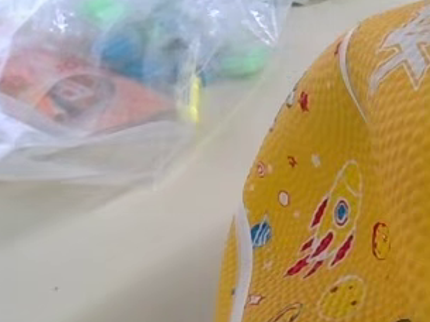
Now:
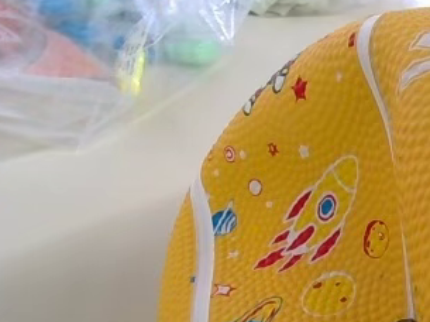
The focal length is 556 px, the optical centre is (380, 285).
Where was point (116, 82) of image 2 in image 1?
[175, 115]
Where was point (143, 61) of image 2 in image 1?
[197, 87]
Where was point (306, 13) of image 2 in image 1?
out of view
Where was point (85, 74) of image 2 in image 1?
[149, 111]
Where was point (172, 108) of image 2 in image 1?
[231, 125]
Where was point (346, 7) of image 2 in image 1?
out of view
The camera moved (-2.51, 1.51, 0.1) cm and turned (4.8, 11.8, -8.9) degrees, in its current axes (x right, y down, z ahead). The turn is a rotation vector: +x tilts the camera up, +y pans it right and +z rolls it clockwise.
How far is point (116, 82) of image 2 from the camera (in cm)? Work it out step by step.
In image 1: (175, 115)
Lens distortion: too large to triangulate
Depth ~ 32.7 cm
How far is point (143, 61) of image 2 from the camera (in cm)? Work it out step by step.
In image 1: (197, 87)
Lens distortion: too large to triangulate
Depth ~ 35.1 cm
